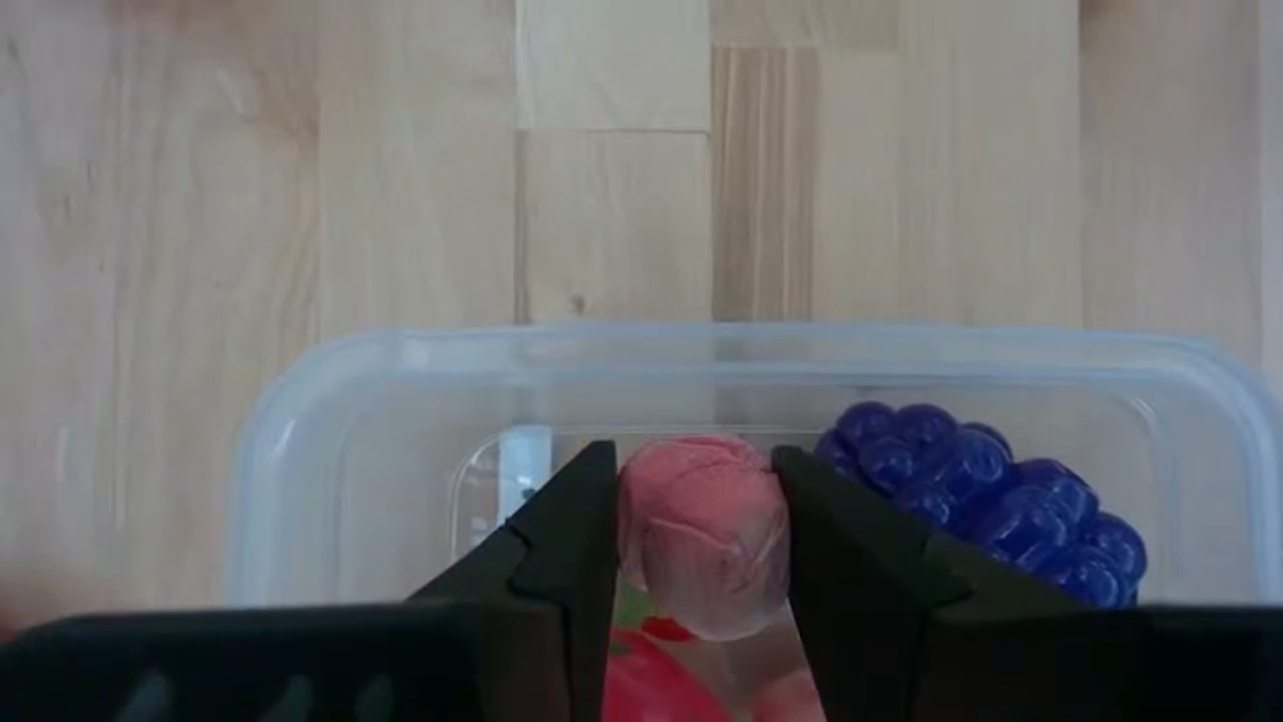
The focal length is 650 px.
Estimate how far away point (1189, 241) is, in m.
0.161
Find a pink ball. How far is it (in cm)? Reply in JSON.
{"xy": [702, 498], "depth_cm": 9.1}
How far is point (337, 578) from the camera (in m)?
0.151
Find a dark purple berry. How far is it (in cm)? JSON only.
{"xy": [1039, 472], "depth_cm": 12.0}
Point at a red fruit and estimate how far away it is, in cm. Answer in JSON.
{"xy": [656, 692], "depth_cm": 11.6}
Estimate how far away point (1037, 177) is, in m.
0.160
